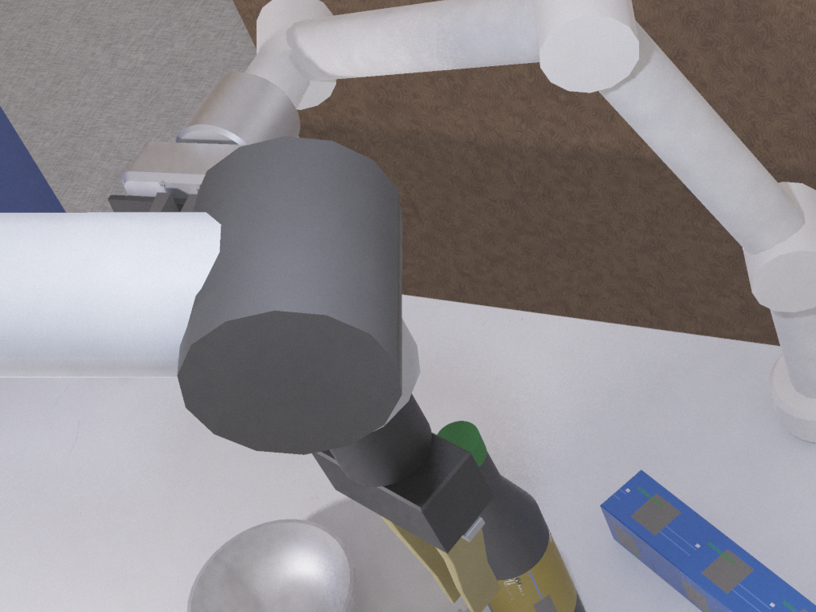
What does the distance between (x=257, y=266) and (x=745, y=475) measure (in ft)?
2.179

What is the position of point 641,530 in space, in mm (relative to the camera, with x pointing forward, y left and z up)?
(1493, -164, -157)

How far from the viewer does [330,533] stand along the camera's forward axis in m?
1.575

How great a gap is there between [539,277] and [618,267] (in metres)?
0.107

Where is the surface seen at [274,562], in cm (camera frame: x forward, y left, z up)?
(161.2, 10.1, -19.3)

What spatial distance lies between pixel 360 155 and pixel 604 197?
3.695 ft

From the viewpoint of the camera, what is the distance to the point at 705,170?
135.9 centimetres

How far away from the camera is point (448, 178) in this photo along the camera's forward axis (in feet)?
7.323

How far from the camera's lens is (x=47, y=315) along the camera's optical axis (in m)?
1.002

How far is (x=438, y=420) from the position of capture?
1.675 metres

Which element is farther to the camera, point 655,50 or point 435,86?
point 435,86

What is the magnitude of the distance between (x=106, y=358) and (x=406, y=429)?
169 mm

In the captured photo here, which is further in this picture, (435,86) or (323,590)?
(435,86)

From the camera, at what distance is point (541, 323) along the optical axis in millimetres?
1708

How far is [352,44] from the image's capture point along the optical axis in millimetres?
1502

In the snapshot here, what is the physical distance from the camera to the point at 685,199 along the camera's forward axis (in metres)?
2.099

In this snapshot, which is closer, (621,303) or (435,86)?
(435,86)
